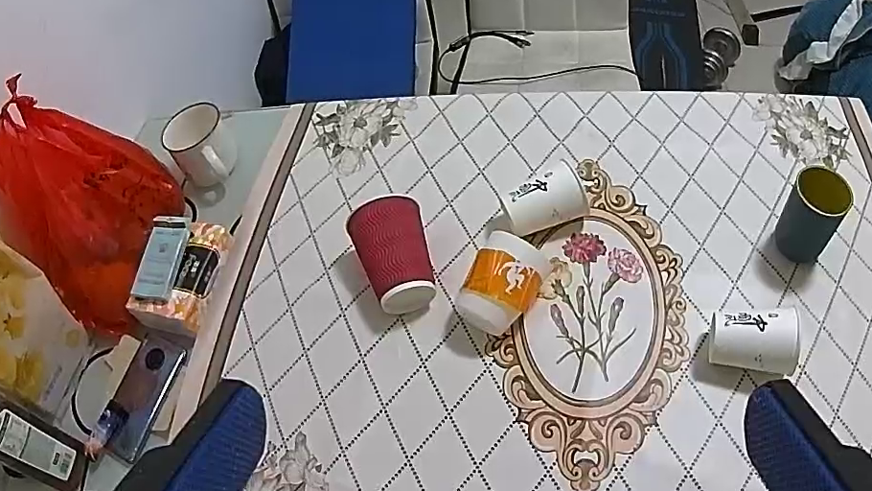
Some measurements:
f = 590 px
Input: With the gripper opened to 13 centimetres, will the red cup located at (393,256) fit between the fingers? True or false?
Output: True
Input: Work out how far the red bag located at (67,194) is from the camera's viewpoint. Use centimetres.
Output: About 56.9 centimetres
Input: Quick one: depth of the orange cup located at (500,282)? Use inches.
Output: About 22.9 inches
